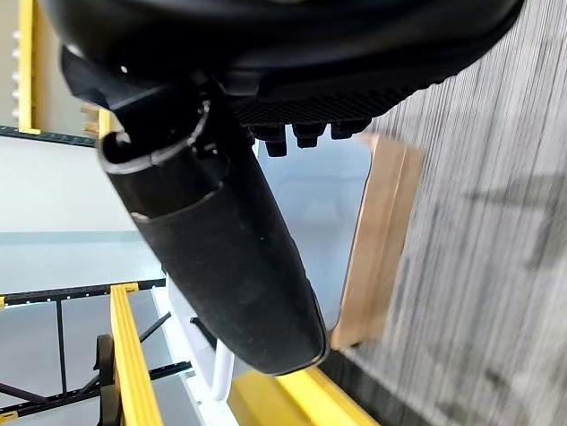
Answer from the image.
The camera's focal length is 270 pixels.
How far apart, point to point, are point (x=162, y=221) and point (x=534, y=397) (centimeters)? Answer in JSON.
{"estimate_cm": 71.5}

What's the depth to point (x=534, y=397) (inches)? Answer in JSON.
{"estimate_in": 18.8}

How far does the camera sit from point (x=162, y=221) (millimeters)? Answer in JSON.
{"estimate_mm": 62}

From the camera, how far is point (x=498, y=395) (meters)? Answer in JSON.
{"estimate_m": 0.524}

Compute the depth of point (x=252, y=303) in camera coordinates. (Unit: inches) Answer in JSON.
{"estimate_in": 3.0}

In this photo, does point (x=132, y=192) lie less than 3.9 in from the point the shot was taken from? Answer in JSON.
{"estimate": true}

